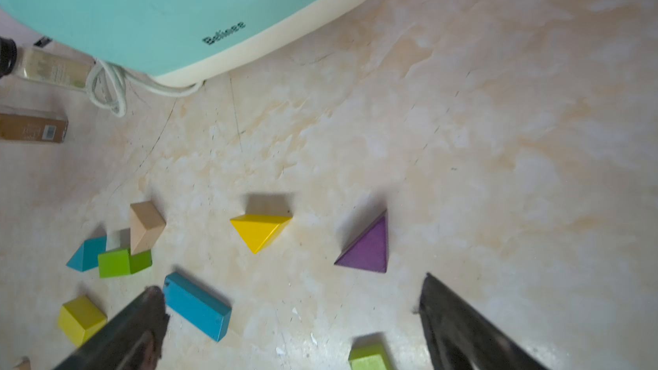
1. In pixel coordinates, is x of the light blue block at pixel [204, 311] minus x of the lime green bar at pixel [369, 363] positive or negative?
negative
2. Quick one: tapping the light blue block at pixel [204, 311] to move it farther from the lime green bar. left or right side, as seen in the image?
right
